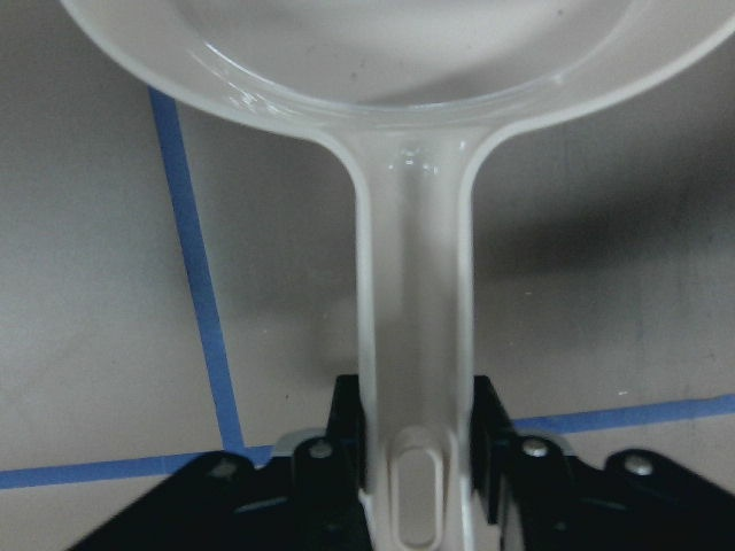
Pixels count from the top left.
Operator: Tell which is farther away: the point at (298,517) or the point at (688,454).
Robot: The point at (688,454)
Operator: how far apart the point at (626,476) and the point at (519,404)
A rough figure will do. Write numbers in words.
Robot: Fourteen centimetres
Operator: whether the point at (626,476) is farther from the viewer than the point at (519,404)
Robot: No
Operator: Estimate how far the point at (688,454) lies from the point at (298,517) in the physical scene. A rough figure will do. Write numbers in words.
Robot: Twenty-three centimetres
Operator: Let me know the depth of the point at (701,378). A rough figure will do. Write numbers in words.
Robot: Twenty-four centimetres
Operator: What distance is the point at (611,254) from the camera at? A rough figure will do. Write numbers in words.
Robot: Twenty-three centimetres
